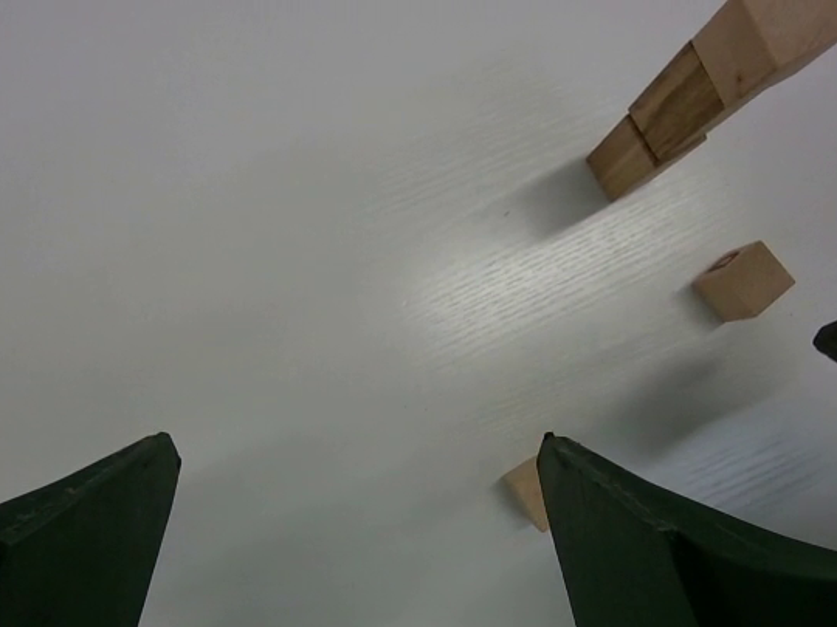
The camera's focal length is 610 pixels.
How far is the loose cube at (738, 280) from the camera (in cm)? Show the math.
Actual size ≈ 3.6 cm
Edge pixels: (721, 258), (763, 311)
Size in pixels = √((763 - 721)² + (311 - 258)²) = 68 px
Depth = focal length × actual size / size in pixels = 610 × 3.6 / 68 = 32.3 cm
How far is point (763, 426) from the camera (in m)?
0.343
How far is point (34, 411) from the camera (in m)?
0.340
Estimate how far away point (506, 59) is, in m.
0.346
